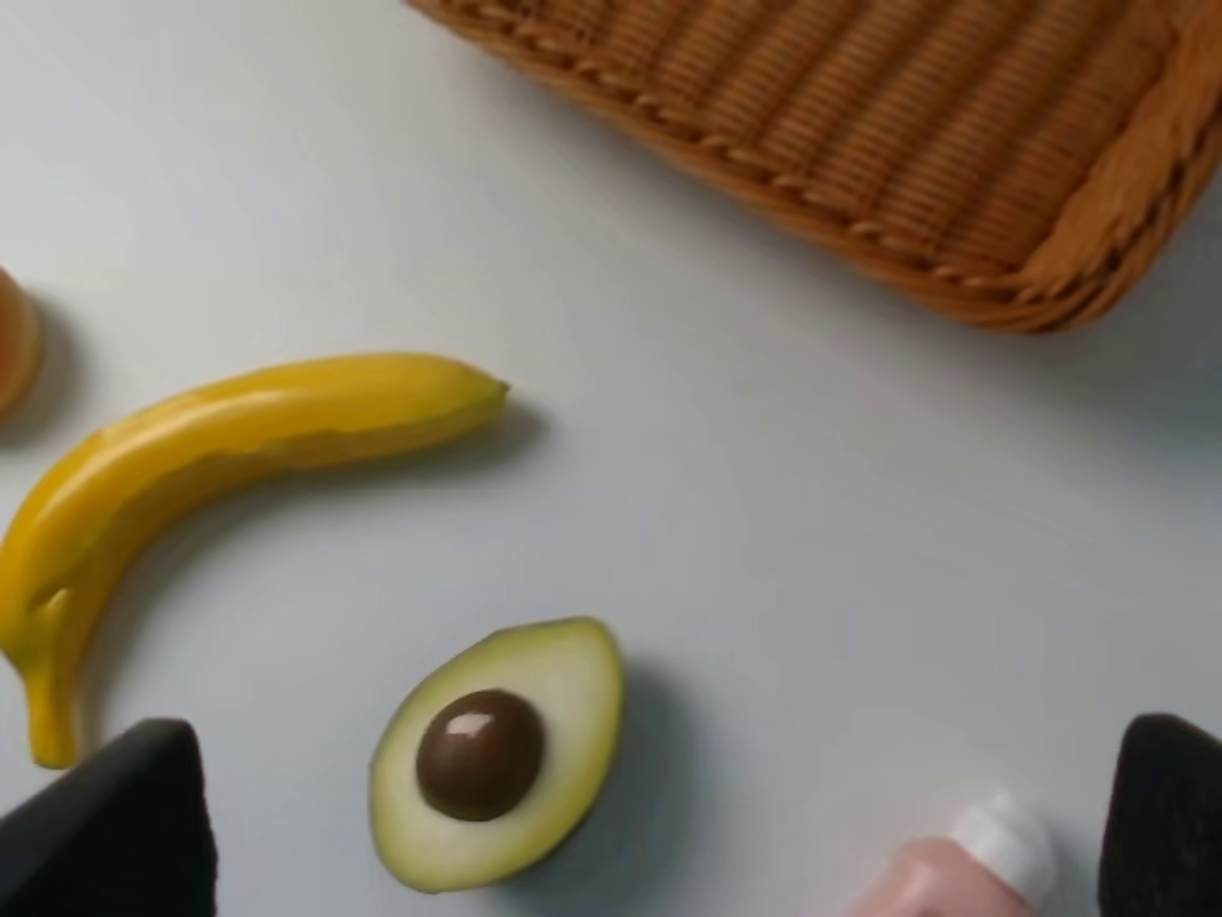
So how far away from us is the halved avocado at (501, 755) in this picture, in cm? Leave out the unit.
32

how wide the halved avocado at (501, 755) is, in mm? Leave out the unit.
89

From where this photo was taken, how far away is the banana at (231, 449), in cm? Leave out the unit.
36

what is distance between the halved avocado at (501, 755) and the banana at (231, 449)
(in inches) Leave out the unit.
5

